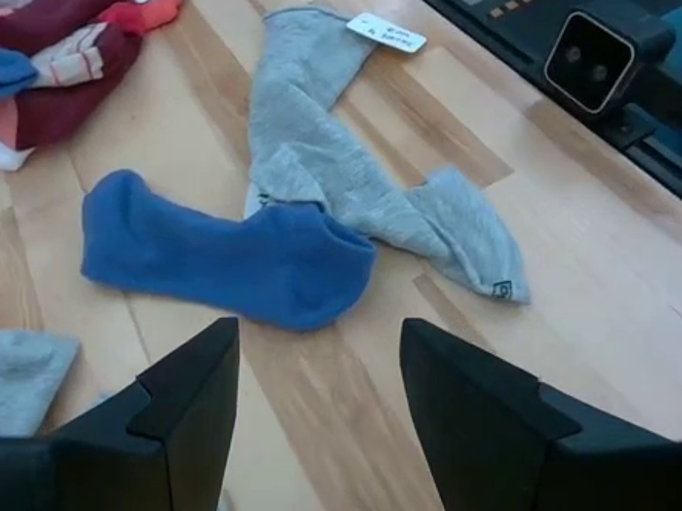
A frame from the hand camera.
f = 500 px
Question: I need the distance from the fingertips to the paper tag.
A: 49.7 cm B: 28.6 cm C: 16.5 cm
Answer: B: 28.6 cm

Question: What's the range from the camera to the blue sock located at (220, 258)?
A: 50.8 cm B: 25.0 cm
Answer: B: 25.0 cm

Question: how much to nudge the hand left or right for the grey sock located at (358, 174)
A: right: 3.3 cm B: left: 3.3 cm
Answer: A: right: 3.3 cm

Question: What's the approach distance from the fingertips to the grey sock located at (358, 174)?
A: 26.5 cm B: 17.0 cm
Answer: B: 17.0 cm

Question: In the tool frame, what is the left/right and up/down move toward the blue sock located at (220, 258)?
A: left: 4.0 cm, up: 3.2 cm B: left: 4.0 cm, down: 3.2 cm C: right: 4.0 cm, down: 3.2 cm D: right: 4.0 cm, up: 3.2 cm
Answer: B: left: 4.0 cm, down: 3.2 cm

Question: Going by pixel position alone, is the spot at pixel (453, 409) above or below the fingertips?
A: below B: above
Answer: A: below

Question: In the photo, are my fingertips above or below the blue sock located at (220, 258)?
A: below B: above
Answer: A: below

